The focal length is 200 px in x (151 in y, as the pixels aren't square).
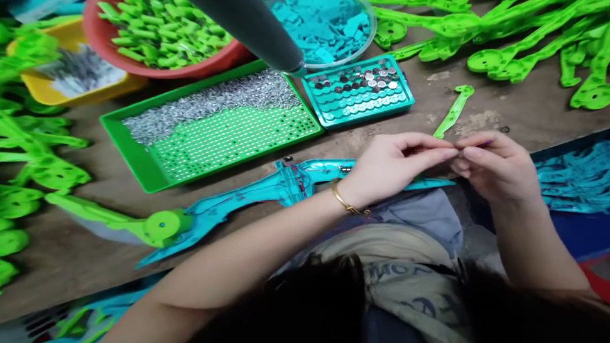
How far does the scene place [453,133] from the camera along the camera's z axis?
0.772ft

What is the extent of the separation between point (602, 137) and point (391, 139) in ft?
3.08

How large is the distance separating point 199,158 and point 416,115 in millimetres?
327

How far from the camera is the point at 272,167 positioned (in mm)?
339

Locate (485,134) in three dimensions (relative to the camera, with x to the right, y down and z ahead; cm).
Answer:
(16.8, -4.4, 14.3)

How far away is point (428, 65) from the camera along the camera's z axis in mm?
232

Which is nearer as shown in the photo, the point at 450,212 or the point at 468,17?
the point at 468,17

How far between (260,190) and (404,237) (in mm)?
249

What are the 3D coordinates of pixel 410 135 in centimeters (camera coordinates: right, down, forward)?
(9.3, -4.2, 16.3)

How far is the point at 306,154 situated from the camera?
315mm

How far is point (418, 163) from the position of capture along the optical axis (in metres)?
0.16

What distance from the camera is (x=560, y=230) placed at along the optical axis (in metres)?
0.40

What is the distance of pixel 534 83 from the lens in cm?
18.1

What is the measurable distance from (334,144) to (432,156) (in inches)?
6.36

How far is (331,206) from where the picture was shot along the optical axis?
0.19m

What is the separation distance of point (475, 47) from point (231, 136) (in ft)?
1.33

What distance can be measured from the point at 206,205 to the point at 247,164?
0.294 ft

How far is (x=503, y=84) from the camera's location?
0.647 ft

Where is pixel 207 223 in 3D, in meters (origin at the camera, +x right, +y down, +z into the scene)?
(-0.124, 0.091, 0.365)
